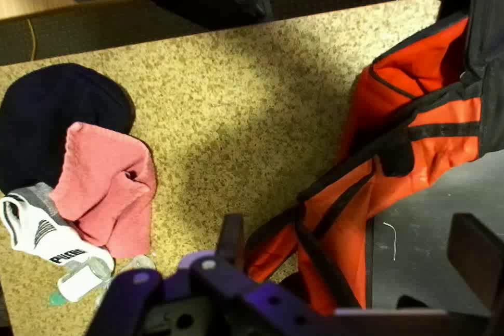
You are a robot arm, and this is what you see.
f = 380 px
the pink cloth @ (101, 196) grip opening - 4.3 inches
